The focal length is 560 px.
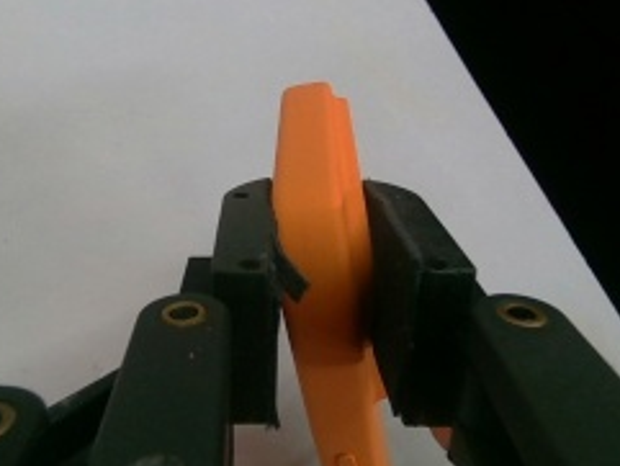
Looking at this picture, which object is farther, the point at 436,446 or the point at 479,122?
the point at 479,122

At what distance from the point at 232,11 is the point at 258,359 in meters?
0.278

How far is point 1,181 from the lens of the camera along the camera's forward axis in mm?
194

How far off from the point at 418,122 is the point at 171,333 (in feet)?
1.164

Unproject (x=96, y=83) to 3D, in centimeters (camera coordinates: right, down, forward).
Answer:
(-9.4, -6.6, 23.6)

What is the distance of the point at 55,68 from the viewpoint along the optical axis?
22.6 centimetres

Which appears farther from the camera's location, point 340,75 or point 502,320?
point 340,75

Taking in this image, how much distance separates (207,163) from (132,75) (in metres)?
0.053

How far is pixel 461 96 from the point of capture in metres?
0.459

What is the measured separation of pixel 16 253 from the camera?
7.43 inches

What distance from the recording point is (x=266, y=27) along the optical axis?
0.328m

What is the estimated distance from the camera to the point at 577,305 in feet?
1.461

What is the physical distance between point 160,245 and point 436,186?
0.214 metres

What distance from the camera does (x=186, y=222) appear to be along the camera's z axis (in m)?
0.241

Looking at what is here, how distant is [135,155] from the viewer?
236mm

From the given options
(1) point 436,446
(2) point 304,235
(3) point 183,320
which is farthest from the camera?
(1) point 436,446

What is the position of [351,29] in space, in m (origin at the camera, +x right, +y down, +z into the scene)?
(0.028, -0.141, 0.388)
